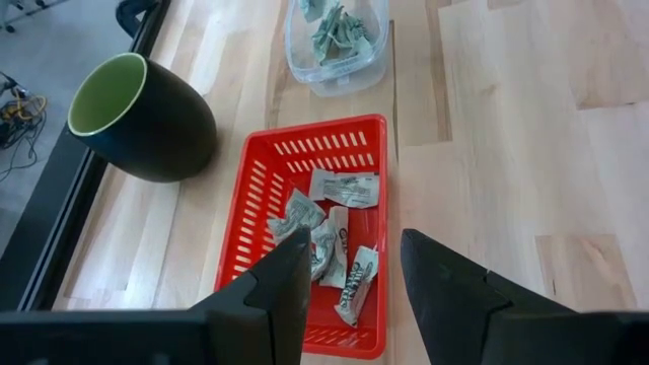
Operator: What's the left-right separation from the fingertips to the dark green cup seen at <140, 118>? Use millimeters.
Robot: Maybe 160 mm to the left.
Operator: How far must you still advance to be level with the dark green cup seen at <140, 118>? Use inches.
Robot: Close to 6.5 in.
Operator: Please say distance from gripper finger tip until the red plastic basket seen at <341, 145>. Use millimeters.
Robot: The fingertips are 152 mm from the red plastic basket seen at <341, 145>.
